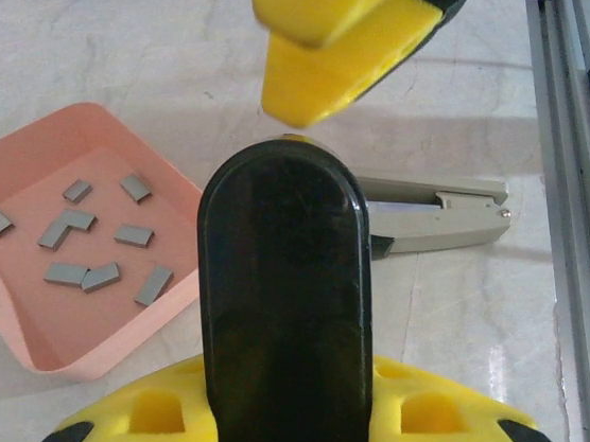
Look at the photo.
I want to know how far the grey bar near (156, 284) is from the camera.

26.9 centimetres.

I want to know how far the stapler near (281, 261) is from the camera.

6.6 centimetres.

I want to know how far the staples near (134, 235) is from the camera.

29.1 centimetres.

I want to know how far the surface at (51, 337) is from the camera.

25.1 centimetres.

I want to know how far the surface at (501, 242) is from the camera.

29.9 centimetres.

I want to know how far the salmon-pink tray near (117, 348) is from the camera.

22.6 centimetres.

